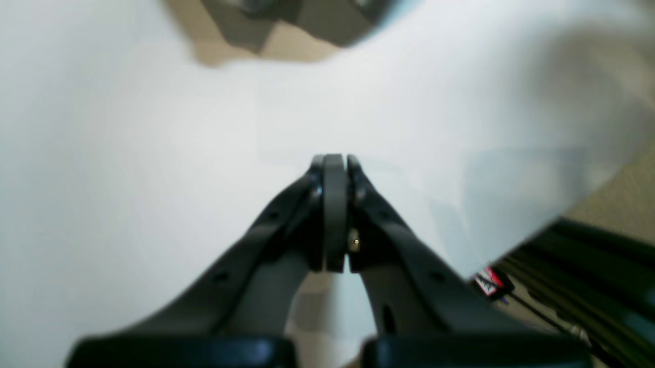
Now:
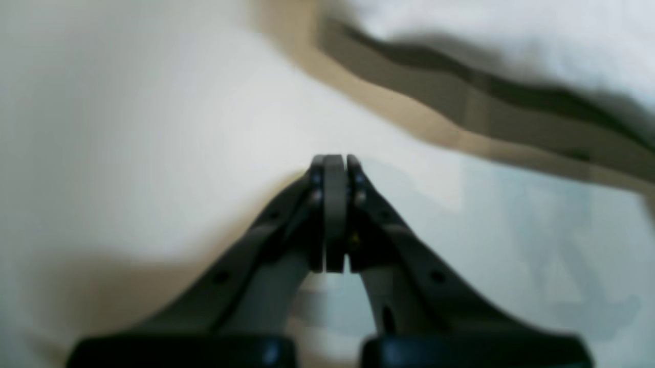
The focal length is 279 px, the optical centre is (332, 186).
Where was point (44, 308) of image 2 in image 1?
out of view
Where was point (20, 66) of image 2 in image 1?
out of view
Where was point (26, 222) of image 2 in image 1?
out of view
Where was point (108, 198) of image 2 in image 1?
out of view
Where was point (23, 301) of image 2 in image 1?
out of view
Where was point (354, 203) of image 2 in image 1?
on the gripper
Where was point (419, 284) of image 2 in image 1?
on the gripper
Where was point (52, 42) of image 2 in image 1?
out of view
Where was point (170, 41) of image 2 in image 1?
out of view
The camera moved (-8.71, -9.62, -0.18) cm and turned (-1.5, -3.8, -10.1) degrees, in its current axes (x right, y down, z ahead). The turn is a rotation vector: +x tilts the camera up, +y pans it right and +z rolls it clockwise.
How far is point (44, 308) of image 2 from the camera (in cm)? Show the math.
Match in image 1: out of view, so can't triangulate
Estimated depth ~ 16.1 cm
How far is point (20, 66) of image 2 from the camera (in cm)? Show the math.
Match in image 1: out of view, so can't triangulate
Estimated depth ~ 14.7 cm
